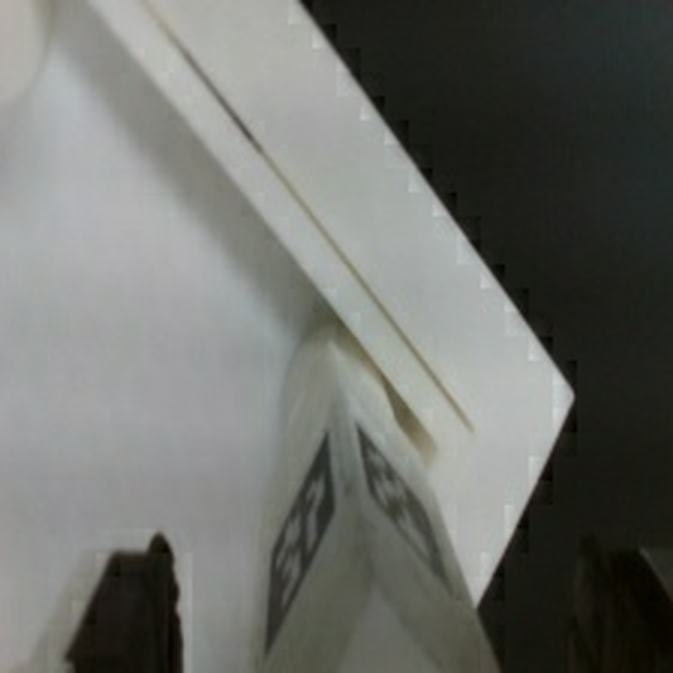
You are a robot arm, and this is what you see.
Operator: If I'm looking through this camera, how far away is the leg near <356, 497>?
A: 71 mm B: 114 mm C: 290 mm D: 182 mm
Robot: A
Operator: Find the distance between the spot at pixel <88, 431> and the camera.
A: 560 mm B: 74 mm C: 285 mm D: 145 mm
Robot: D
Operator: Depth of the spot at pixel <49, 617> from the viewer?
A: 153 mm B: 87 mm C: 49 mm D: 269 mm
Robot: A
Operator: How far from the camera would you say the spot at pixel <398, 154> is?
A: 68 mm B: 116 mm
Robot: B
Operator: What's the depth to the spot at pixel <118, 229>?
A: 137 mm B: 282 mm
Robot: A
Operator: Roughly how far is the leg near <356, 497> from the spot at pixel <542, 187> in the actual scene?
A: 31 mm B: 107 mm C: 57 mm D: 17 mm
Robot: B
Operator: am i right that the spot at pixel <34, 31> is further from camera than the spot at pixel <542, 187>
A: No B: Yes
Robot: A
